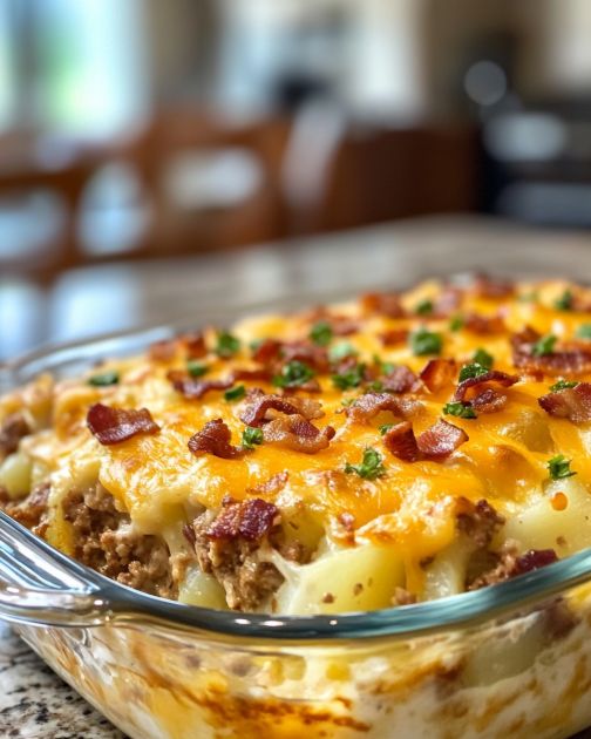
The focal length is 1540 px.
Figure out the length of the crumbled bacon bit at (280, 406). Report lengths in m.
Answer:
0.025 metres
